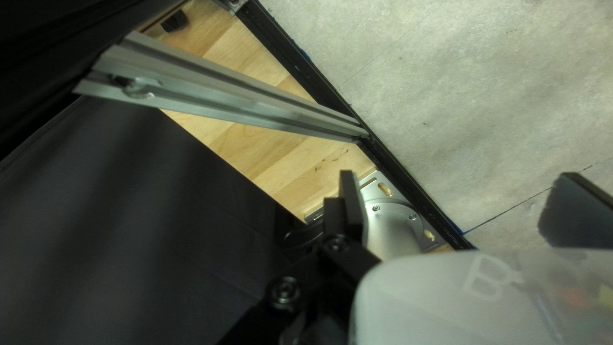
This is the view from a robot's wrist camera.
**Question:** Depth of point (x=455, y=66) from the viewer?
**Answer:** Somewhere near 0.356 m.

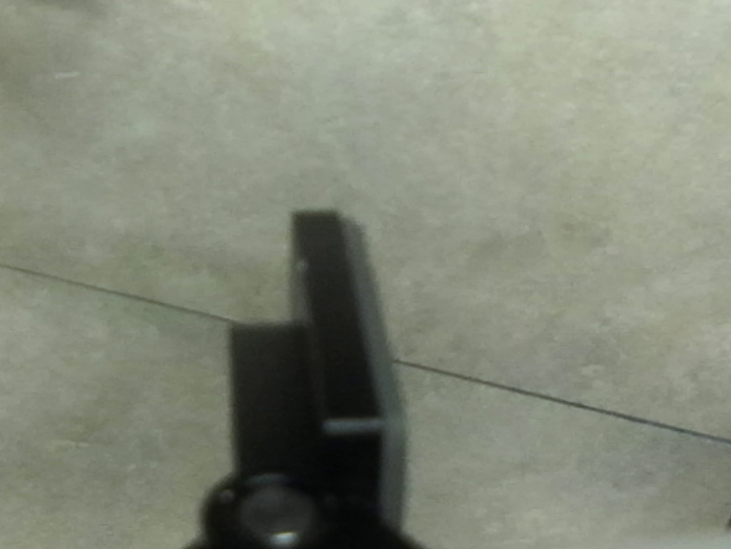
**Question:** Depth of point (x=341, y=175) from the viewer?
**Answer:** Somewhere near 0.280 m.

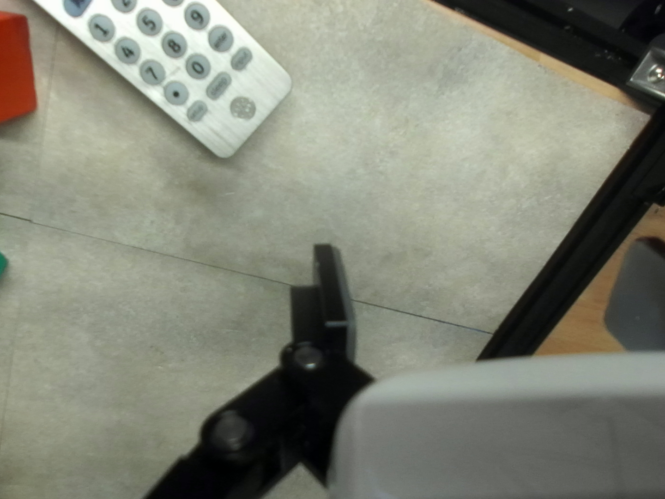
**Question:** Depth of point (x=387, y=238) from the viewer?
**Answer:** Somewhere near 0.290 m.

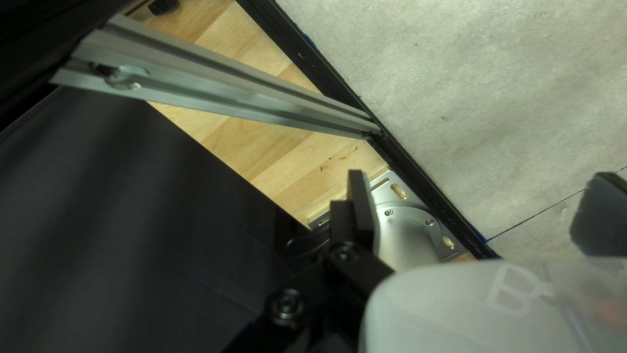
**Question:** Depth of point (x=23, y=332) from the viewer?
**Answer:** Somewhere near 0.311 m.

